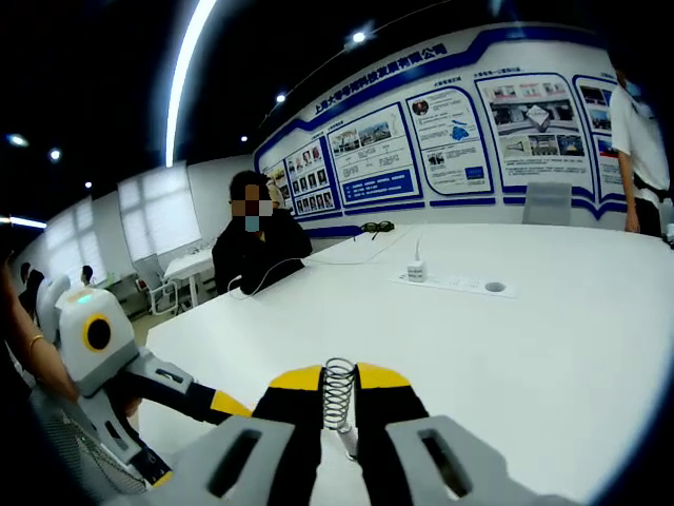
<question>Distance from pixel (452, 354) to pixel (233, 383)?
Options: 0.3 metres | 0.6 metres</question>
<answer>0.3 metres</answer>
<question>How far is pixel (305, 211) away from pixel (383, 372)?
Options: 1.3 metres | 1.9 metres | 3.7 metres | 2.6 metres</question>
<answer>3.7 metres</answer>
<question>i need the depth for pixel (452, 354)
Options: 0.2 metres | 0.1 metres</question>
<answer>0.2 metres</answer>
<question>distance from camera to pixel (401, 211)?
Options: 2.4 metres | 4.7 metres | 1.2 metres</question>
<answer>2.4 metres</answer>
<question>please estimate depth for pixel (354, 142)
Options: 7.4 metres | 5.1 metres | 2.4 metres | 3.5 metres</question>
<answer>2.4 metres</answer>
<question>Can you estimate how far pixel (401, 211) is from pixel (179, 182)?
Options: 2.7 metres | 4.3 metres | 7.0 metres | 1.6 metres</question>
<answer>4.3 metres</answer>
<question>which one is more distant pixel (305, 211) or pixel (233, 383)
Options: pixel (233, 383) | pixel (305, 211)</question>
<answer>pixel (305, 211)</answer>
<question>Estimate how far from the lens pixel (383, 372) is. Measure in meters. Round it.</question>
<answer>0.1 metres</answer>
